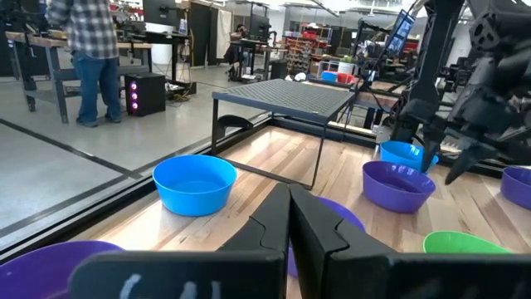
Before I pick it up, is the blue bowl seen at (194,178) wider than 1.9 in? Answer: yes
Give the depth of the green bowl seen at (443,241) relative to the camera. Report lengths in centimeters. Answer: The green bowl seen at (443,241) sits about 31.7 cm away.
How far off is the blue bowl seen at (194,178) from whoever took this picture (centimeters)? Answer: Around 43.1 cm.
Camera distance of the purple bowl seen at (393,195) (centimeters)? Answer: Roughly 41.3 cm from the viewpoint.
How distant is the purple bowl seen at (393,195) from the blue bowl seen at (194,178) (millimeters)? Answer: 312 mm
